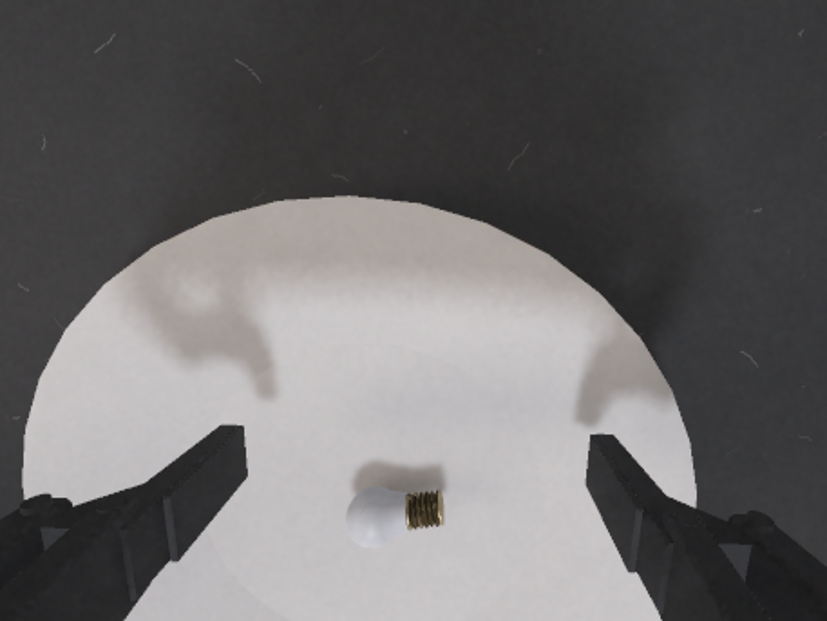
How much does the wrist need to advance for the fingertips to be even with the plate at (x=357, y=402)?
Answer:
2.4 cm
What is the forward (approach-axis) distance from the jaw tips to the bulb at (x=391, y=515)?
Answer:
1.0 cm
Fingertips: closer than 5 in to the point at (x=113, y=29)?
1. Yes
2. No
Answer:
2
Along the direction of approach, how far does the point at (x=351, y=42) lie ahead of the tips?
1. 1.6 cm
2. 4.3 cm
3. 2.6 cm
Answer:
3
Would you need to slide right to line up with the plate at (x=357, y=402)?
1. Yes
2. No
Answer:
2
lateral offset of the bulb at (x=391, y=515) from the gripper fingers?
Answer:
left: 1.0 cm
